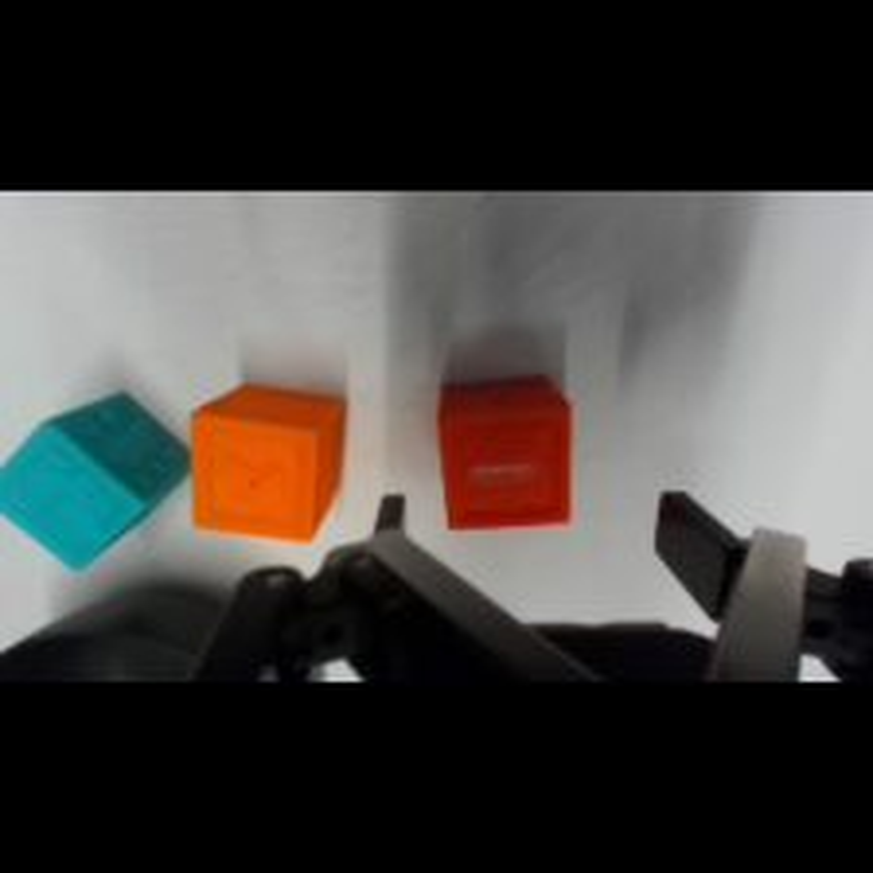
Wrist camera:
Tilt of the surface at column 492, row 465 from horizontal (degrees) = 1
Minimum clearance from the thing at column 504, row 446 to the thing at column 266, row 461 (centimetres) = 5
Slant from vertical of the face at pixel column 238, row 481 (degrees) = 88
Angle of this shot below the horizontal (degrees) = 72
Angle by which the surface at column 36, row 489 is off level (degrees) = 1
